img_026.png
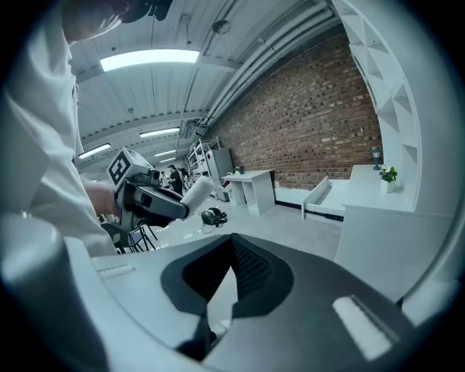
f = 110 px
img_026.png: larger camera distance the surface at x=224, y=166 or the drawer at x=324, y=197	surface at x=224, y=166
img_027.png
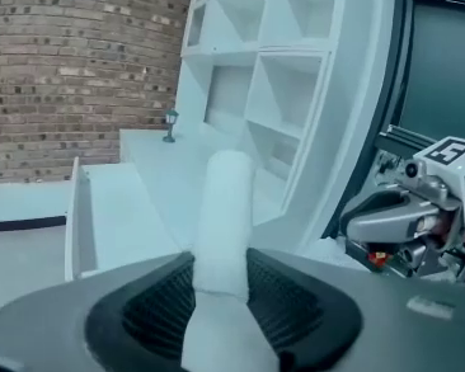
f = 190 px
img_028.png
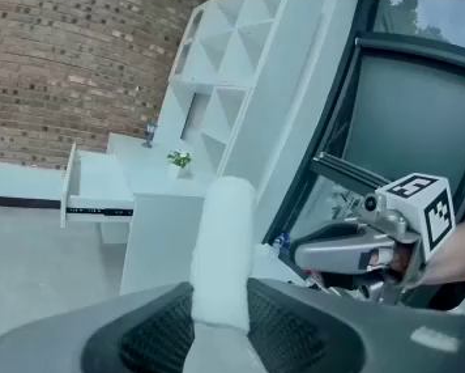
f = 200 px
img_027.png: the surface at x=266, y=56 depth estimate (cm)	60
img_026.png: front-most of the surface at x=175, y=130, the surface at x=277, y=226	surface at x=277, y=226
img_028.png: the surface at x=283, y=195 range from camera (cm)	125
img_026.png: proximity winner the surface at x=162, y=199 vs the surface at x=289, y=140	surface at x=162, y=199
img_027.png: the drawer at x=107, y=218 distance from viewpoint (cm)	57
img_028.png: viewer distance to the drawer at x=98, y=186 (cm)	80
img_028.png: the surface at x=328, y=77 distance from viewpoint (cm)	101
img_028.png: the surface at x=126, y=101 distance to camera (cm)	139
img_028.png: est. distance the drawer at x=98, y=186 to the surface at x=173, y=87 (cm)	105
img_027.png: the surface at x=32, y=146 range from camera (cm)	81
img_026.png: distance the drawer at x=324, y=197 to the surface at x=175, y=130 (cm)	393
